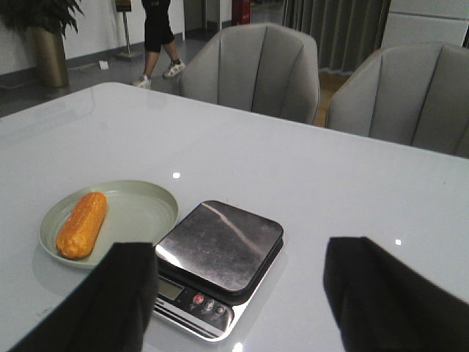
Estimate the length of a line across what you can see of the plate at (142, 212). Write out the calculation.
Actual size ~ 19.3 cm
Edge pixels: (43, 245), (172, 196)
Size in the image = sqrt((172 - 43)**2 + (245 - 196)**2) = 138 px
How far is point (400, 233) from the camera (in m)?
0.559
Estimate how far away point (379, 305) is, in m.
0.082
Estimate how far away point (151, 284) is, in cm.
10.0
